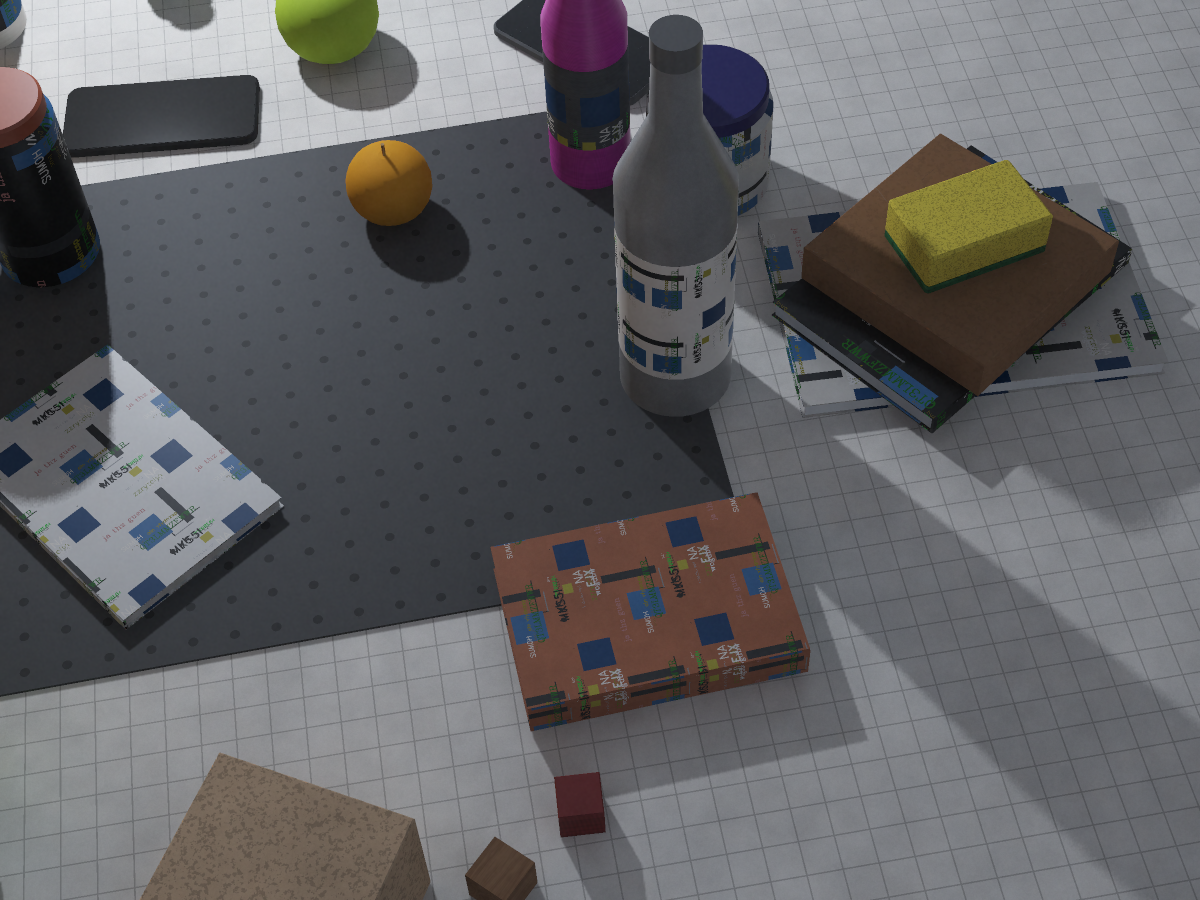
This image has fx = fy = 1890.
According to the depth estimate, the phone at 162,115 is fifty-seven inches from the camera.
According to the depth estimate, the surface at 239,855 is thirty-nine inches from the camera.
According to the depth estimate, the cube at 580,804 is forty-two inches from the camera.
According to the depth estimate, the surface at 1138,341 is fifty inches from the camera.
